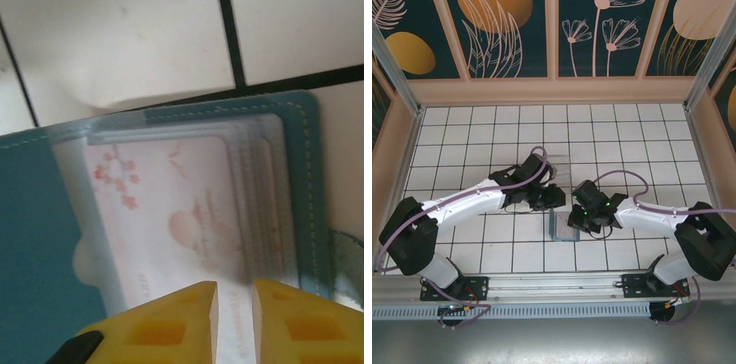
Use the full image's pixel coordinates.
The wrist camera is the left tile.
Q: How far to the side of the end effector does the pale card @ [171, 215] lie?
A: 2 cm left
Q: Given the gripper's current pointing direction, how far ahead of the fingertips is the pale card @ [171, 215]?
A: 2 cm
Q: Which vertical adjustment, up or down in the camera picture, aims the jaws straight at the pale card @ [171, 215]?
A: up
